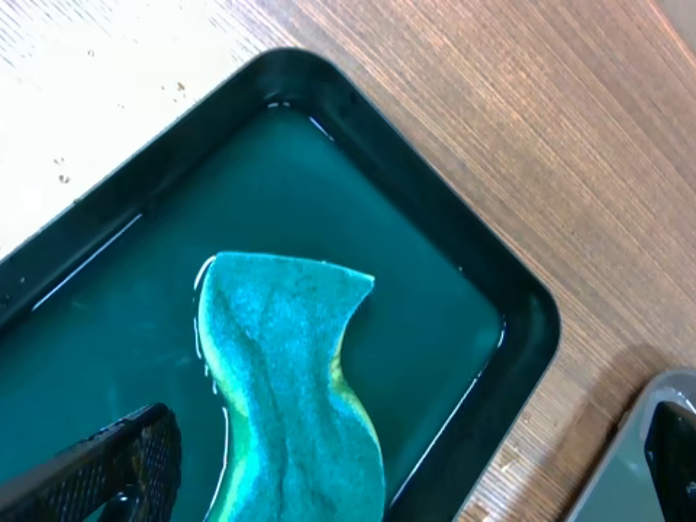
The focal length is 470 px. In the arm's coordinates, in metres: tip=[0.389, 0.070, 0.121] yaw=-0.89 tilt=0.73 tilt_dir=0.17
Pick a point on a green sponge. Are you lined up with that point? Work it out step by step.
Green sponge: pixel (279, 303)
Spot straight below the gripper: (309, 384)
Offset right in the picture: about -0.013 m
Offset up in the picture: about 0.031 m
Picture right, in the arm's axes = (cos(yaw), sin(yaw)) = (cos(-0.89), sin(-0.89)) = (0.629, -0.777)
Picture up, in the arm's axes = (-sin(yaw), cos(yaw)) = (0.777, 0.629)
Move = offset right * picture right + offset up * picture up = -0.013 * (0.629, -0.777) + 0.031 * (0.777, 0.629) = (0.016, 0.030) m
New position = tip + move = (0.389, 0.070) + (0.016, 0.030) = (0.405, 0.100) m
Length of the move = sqrt(0.016^2 + 0.030^2) = 0.034 m
Lined up (within 0.02 m)? 0.034 >= 0.02, so no
